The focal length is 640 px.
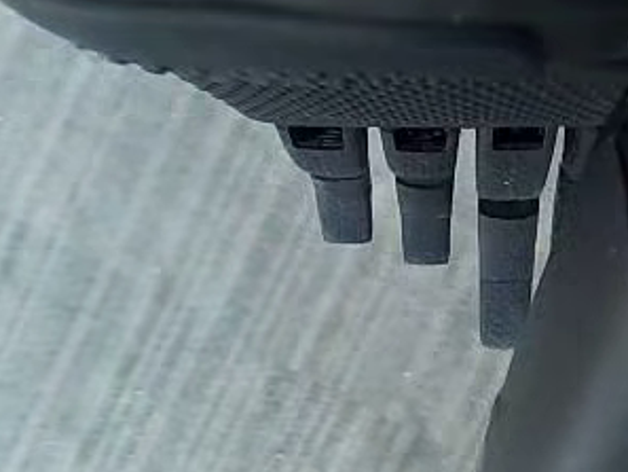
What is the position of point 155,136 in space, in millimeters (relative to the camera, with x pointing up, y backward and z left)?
(96, -681, 147)

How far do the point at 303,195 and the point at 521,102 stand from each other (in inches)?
22.33

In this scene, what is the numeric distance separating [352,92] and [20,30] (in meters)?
0.711

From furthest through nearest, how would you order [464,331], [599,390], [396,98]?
[464,331]
[396,98]
[599,390]

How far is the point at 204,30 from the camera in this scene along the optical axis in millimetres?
65

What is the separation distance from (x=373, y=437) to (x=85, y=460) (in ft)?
0.969

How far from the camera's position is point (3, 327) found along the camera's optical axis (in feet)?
2.407

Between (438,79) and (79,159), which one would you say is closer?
(438,79)

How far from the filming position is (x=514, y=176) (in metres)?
0.128

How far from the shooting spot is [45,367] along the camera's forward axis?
72.5 centimetres

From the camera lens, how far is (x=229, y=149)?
2.174 feet

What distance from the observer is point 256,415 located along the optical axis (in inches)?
26.44

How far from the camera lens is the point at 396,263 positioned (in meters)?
0.621

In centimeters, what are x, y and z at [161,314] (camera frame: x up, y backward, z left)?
(-7.8, -68.7, 14.3)

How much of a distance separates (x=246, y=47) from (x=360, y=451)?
0.628 meters

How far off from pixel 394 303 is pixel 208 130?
24.7 centimetres

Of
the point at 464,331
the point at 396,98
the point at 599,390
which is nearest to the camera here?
the point at 599,390

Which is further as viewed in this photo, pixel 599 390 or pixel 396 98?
pixel 396 98

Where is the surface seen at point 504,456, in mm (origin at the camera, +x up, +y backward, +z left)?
(-29, -79, -24)

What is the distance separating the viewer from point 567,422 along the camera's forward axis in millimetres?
66

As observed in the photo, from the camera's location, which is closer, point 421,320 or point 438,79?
point 438,79

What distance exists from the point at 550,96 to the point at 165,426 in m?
0.679

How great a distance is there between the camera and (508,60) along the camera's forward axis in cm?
6.4
